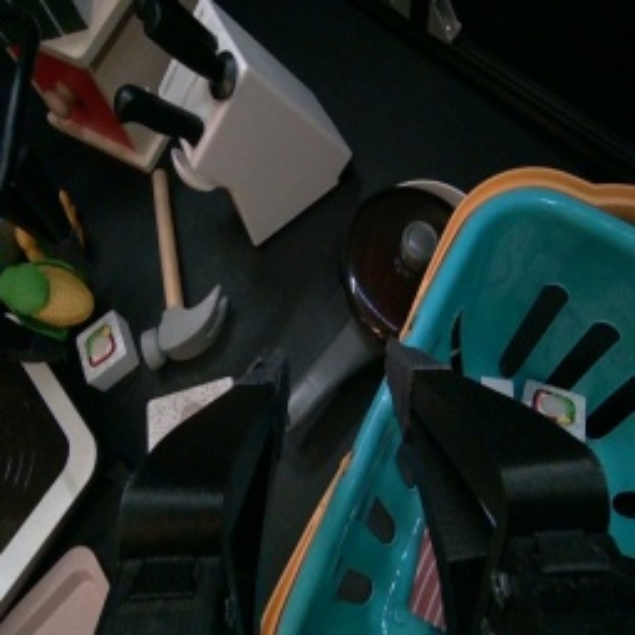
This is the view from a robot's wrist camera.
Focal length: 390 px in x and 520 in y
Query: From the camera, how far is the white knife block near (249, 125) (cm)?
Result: 29.5 cm.
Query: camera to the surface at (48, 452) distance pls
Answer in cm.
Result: 32.1 cm.
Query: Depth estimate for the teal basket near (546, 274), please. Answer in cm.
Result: 23.6 cm.
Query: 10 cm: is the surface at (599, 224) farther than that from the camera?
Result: Yes.
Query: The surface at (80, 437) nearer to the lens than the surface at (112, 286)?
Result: Yes.
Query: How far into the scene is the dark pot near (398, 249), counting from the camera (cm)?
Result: 31.5 cm.
